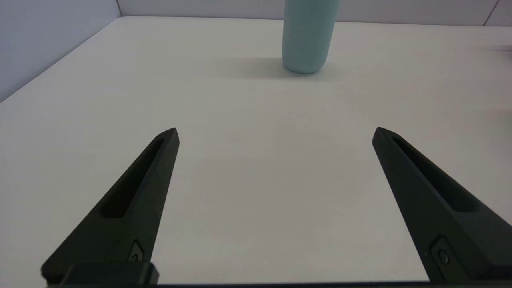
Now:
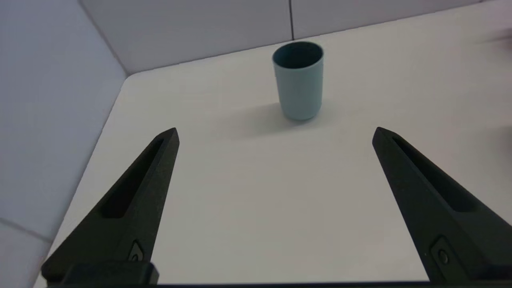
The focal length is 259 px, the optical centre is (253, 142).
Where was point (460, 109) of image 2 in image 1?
[467, 92]
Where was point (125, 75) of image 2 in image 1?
[119, 14]
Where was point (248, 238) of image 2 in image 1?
[214, 164]
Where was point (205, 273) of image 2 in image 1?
hidden
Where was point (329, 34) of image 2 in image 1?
[338, 22]
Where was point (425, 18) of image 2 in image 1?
[432, 27]
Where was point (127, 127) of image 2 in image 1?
[103, 53]
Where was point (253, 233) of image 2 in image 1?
[222, 160]
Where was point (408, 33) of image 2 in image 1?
[416, 33]
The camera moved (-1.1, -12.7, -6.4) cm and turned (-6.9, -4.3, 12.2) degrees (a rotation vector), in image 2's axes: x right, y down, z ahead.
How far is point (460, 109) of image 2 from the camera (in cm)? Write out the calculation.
Same point in image 1: (467, 92)
Lens distortion: small
With the camera's turn undone = (467, 92) rotated by (6.9, 4.3, -12.2) degrees = (491, 2)
Parallax in y = 2 - 109 = -107 px
Pixels from centre = 2 - 142 = -140 px
Depth = (focal length * move down - pixels from centre * move ahead) / parallax = (259 * (-12.7) - (-140) * (-6.4)) / (-107) = (-3289.3 - 896) / (-107) = -4185.3 / (-107) = 39.1 cm
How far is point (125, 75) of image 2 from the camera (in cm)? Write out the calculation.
Same point in image 1: (119, 14)
Lens distortion: small
With the camera's turn undone = (119, 14) rotated by (6.9, 4.3, -12.2) degrees = (108, 10)
Parallax in y = 10 - 75 = -65 px
Pixels from centre = 10 - 142 = -132 px
Depth = (focal length * move down - pixels from centre * move ahead) / parallax = (259 * (-12.7) - (-132) * (-6.4)) / (-65) = (-3289.3 - 844.8) / (-65) = -4134.1 / (-65) = 63.6 cm
